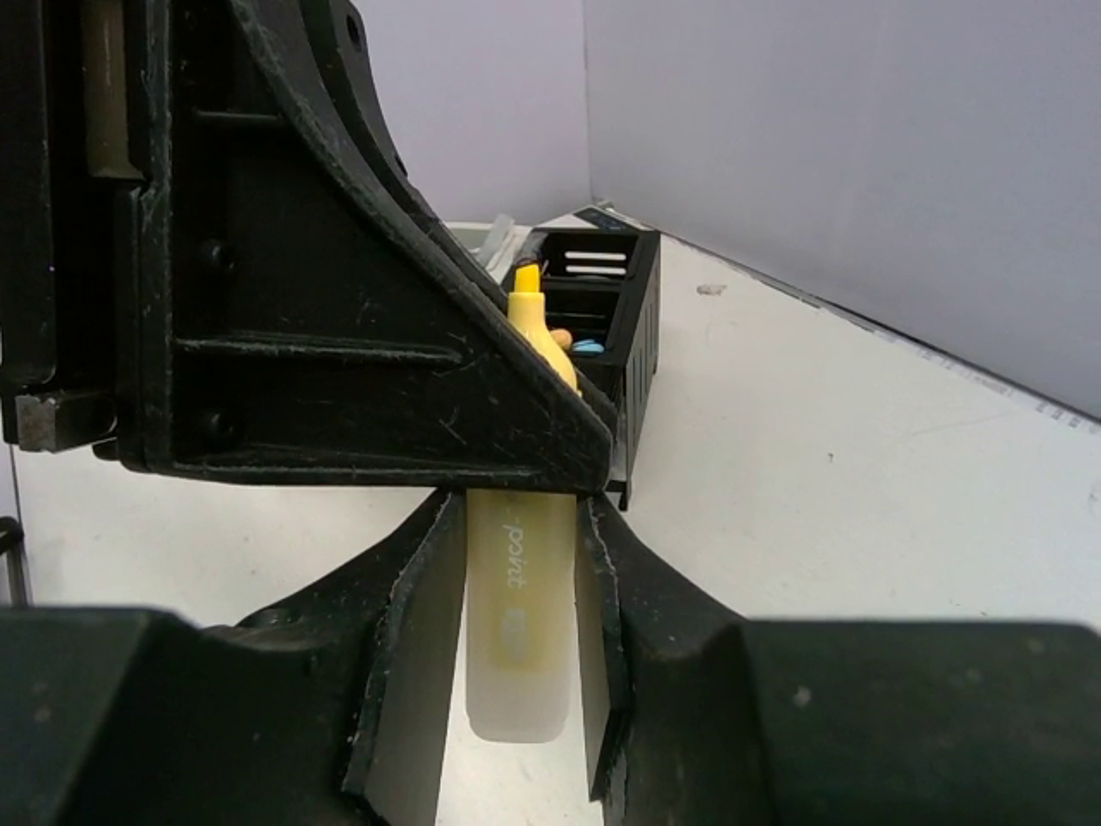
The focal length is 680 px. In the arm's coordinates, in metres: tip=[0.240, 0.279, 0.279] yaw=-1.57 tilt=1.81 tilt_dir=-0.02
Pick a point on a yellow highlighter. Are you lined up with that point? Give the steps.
Yellow highlighter: at (522, 534)
Where the gripper would land if it went straight down: (522, 498)
Gap right in the picture ≈ 0.000 m
Gap up in the picture ≈ -0.012 m
Picture right, in the arm's axes = (cos(yaw), sin(yaw)) = (cos(-1.57), sin(-1.57)) = (0.001, -1.000)
Picture up, in the arm's axes = (-sin(yaw), cos(yaw)) = (1.000, 0.001)
Move = gap right × picture right + gap up × picture up = 0.000 × (0.001, -1.000) + (-0.012) × (1.000, 0.001) = (-0.012, 0.000) m
Goal = tip + move = (0.240, 0.279) + (-0.012, 0.000) = (0.228, 0.279) m
Length of the move = √((-0.012)² + 0.000²) = 0.012 m
Lined up (within 0.02 m)? 0.012 < 0.02, so yes
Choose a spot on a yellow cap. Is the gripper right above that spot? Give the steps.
Yellow cap: at (534, 288)
Where the gripper would land if it went straight down: (522, 498)
Gap right in the picture ≈ 0.005 m
Gap up in the picture ≈ 0.017 m
Picture right, in the arm's axes = (cos(yaw), sin(yaw)) = (cos(-1.57), sin(-1.57)) = (0.001, -1.000)
Picture up, in the arm's axes = (-sin(yaw), cos(yaw)) = (1.000, 0.001)
Move = gap right × picture right + gap up × picture up = 0.005 × (0.001, -1.000) + 0.017 × (1.000, 0.001) = (0.017, -0.005) m
Goal = tip + move = (0.240, 0.279) + (0.017, -0.005) = (0.257, 0.274) m
Length of the move = √(0.017² + (-0.005)²) = 0.018 m
Lined up (within 0.02 m)? 0.018 < 0.02, so yes
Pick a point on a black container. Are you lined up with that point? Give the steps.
Black container: at (613, 296)
Where the gripper would land if it went straight down: (522, 498)
Gap right in the picture ≈ 0.039 m
Gap up in the picture ≈ 0.323 m
Picture right, in the arm's axes = (cos(yaw), sin(yaw)) = (cos(-1.57), sin(-1.57)) = (0.001, -1.000)
Picture up, in the arm's axes = (-sin(yaw), cos(yaw)) = (1.000, 0.001)
Move = gap right × picture right + gap up × picture up = 0.039 × (0.001, -1.000) + 0.323 × (1.000, 0.001) = (0.323, -0.039) m
Goal = tip + move = (0.240, 0.279) + (0.323, -0.039) = (0.563, 0.240) m
Length of the move = √(0.323² + (-0.039)²) = 0.325 m
Lined up (within 0.02 m)? 0.325 ≥ 0.02, so no
